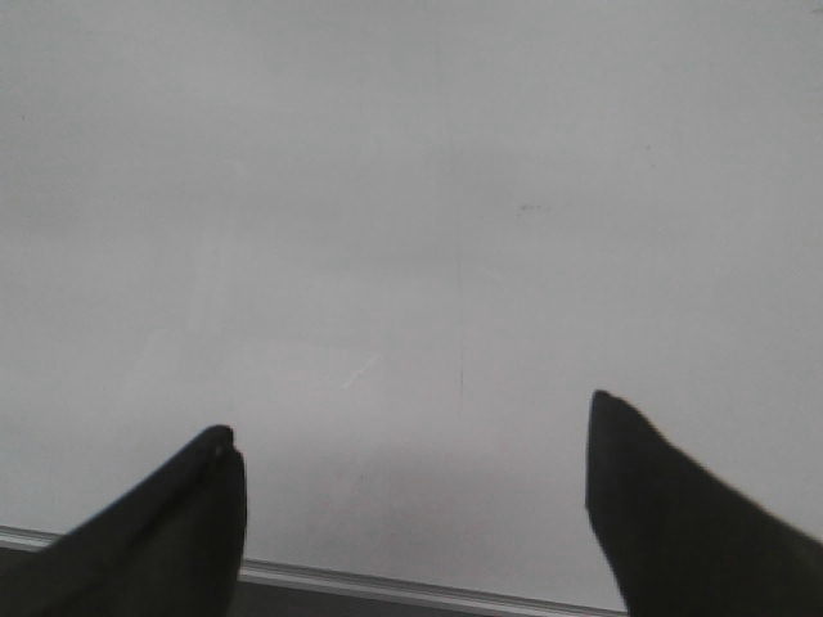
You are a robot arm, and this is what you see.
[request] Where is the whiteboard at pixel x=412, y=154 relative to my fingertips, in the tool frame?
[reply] 0.2 cm left; 3.0 cm up; 18.5 cm forward
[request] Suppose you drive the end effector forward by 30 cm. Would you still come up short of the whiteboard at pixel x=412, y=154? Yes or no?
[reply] No
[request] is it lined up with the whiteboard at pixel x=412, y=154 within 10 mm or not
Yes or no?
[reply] No
